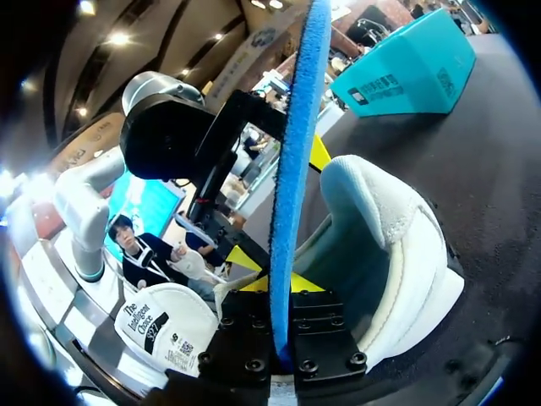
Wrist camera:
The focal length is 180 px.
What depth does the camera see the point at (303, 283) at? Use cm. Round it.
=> I'd say 9 centimetres.
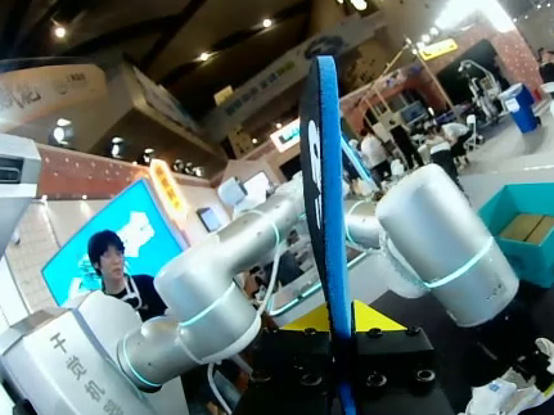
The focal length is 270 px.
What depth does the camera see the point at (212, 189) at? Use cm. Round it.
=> I'd say 745 centimetres.
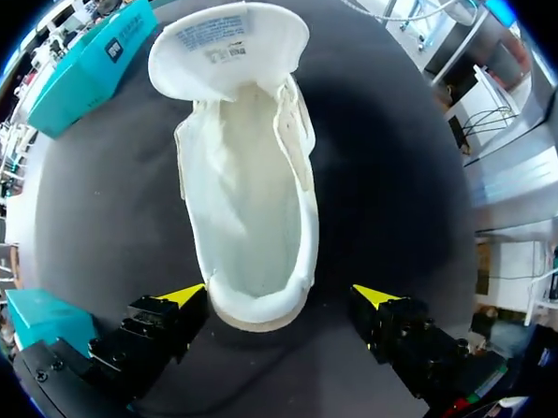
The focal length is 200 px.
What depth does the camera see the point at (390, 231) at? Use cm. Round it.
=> I'd say 20 centimetres.
